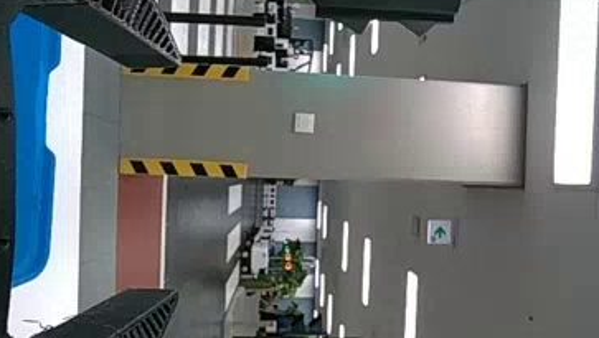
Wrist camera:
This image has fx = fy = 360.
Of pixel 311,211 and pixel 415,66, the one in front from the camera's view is pixel 415,66.
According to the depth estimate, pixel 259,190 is 22.7 ft from the camera.
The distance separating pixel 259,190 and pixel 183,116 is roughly 15.5 ft.
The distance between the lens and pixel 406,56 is 15.0 ft.
